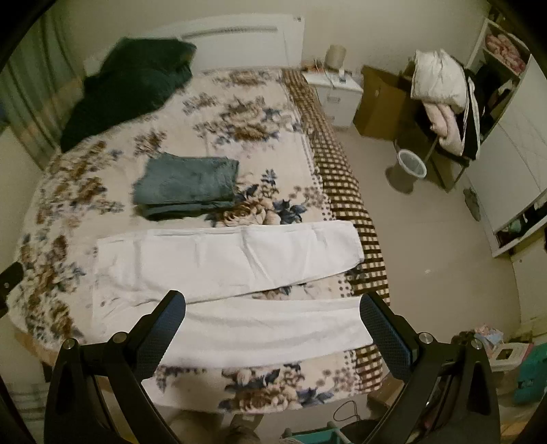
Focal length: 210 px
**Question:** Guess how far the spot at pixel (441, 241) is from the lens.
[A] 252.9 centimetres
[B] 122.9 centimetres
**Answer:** [B] 122.9 centimetres

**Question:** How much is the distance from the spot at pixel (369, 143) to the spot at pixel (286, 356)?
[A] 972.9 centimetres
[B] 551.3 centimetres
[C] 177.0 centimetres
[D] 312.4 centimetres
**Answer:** [C] 177.0 centimetres

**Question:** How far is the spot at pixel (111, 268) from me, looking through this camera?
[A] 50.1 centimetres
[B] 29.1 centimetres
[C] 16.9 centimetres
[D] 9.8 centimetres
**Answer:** [A] 50.1 centimetres

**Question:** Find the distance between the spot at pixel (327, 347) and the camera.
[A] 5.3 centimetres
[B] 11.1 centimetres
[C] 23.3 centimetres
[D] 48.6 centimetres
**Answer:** [D] 48.6 centimetres

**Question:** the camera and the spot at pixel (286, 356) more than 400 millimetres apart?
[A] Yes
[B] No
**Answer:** [A] Yes

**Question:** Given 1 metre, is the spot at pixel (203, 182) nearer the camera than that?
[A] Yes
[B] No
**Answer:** [A] Yes

